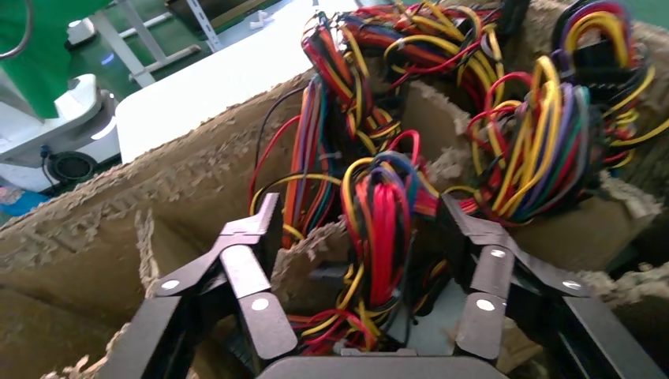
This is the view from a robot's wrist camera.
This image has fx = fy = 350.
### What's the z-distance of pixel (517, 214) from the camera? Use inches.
6.5 inches

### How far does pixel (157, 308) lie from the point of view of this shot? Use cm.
8.6 centimetres

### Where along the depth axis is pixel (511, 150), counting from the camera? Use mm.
161 millimetres

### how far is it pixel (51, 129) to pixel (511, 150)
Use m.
1.803 metres

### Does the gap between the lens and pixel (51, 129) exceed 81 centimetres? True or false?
True

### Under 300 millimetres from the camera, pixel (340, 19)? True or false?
True

